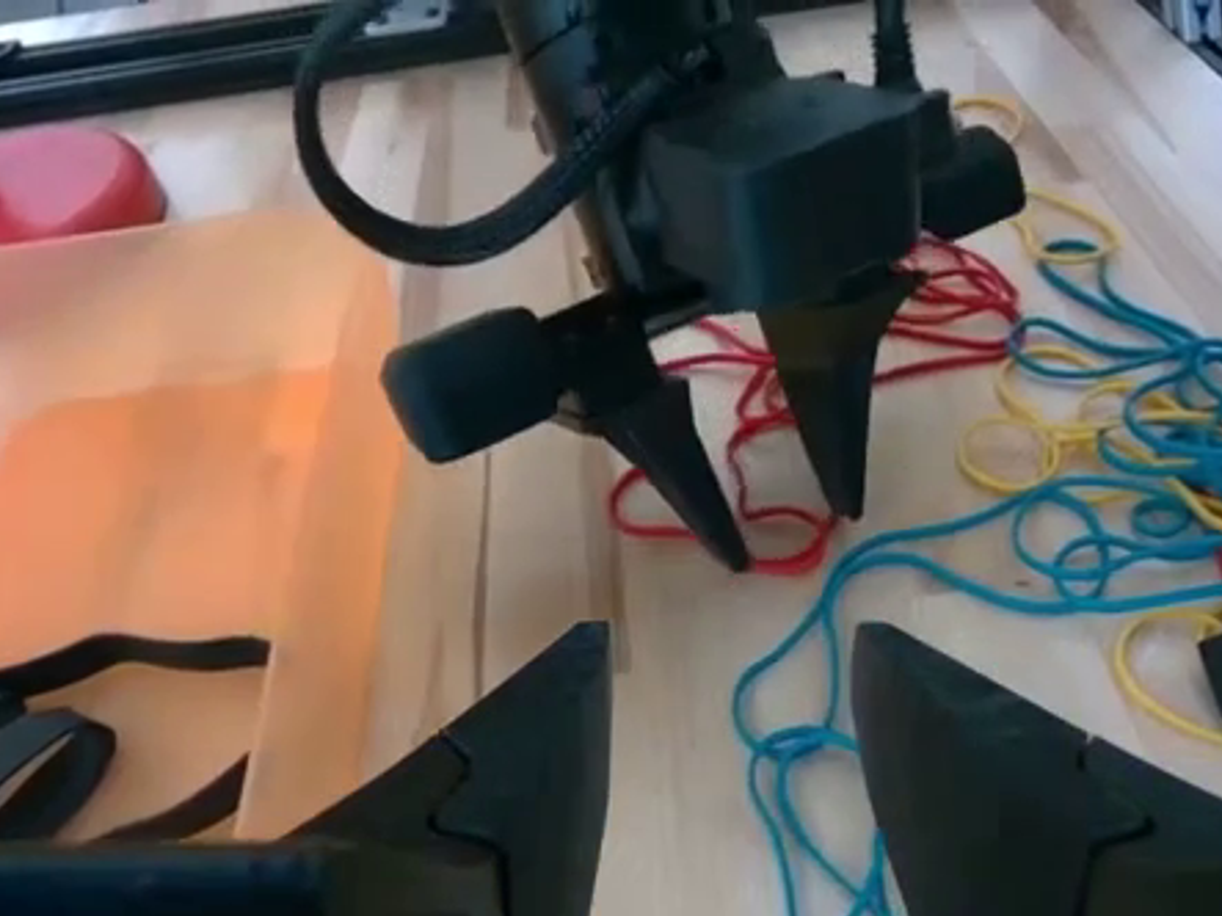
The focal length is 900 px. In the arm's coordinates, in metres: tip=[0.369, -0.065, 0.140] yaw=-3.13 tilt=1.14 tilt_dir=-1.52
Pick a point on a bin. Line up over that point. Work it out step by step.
Bin: at (95, 362)
Going straight down, the gripper lands: below the picture
Error right in the picture ≈ -0.242 m
Error up in the picture ≈ 0.225 m
Picture right, in the arm's axes = (cos(yaw), sin(yaw)) = (cos(-3.13), sin(-3.13)) = (-1.000, -0.012)
Picture up, in the arm's axes = (-sin(yaw), cos(yaw)) = (0.012, -1.000)
Move = error right * picture right + error up * picture up = -0.242 * (-1.000, -0.012) + 0.225 * (0.012, -1.000) = (0.245, -0.222) m
New position = tip + move = (0.369, -0.065) + (0.245, -0.222) = (0.614, -0.287) m
Length of the move = sqrt(0.245^2 + (-0.222)^2) = 0.331 m
Lined up before the move (within 0.02 m)? 0.331 >= 0.02, so no
